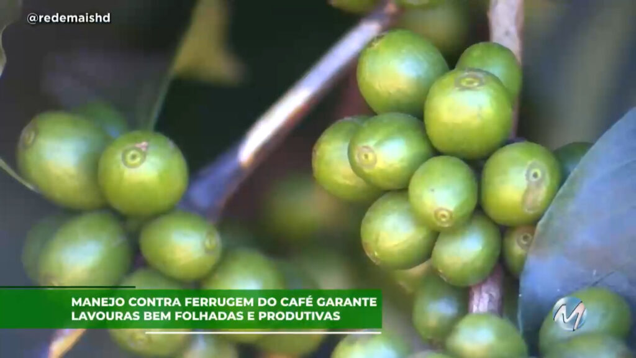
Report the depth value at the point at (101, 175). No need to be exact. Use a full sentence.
From where the picture was taken, the point at (101, 175) is about 15 cm away.

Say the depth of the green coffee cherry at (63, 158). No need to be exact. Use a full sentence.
The distance from the camera to the green coffee cherry at (63, 158) comes out to 15 cm.

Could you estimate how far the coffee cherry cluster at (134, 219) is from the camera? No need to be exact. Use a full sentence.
Measured from the camera, the coffee cherry cluster at (134, 219) is 15 cm away.

